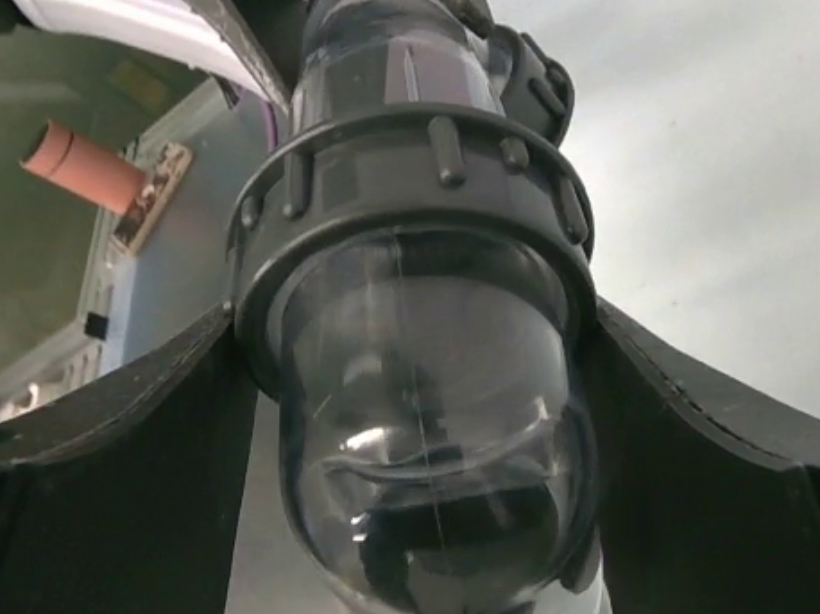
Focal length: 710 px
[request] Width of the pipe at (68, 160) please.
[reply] roughly 6.2 cm
